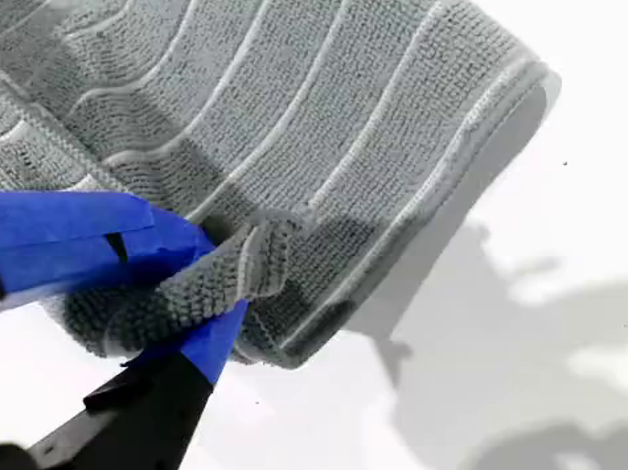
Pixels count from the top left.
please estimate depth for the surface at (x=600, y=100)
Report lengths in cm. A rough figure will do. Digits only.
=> 15
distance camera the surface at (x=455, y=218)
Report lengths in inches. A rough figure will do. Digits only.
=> 7
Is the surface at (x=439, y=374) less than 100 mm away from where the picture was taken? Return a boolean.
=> False
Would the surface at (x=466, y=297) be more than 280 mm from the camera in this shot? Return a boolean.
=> False
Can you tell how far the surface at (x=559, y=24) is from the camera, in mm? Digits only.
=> 157
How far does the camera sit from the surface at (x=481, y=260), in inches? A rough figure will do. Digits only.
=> 7
